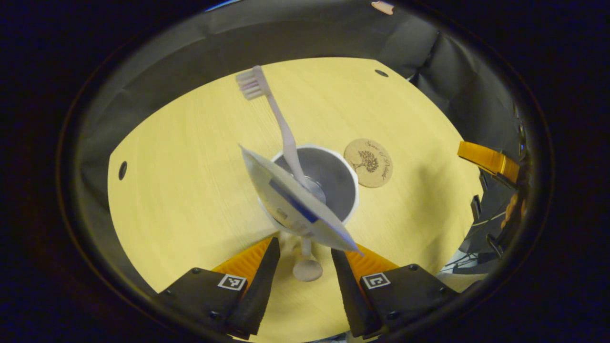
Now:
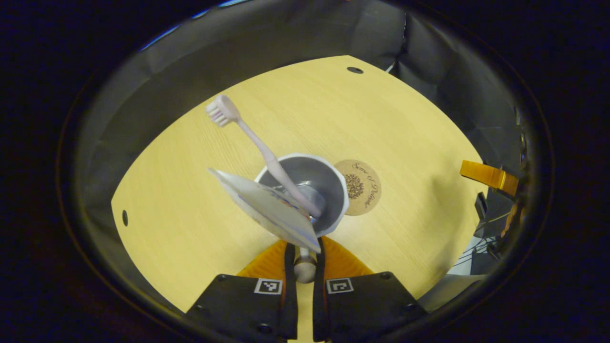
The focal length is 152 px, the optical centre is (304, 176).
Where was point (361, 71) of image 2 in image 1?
[386, 75]
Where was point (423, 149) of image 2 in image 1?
[430, 145]
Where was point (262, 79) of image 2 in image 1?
[300, 63]
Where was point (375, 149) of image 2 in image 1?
[393, 135]
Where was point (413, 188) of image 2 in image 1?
[421, 171]
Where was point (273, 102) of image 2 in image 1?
[311, 82]
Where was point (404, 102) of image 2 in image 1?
[418, 107]
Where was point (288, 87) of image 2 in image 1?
[324, 74]
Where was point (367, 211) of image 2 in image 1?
[384, 183]
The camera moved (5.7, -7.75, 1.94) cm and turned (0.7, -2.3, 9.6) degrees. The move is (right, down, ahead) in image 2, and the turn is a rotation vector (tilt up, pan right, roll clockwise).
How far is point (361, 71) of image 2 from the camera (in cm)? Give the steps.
In image 1: (386, 75)
Lens distortion: too large to triangulate
Depth: about 38.6 cm
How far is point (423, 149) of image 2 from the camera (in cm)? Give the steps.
In image 1: (430, 145)
Lens distortion: too large to triangulate
Depth: about 26.6 cm
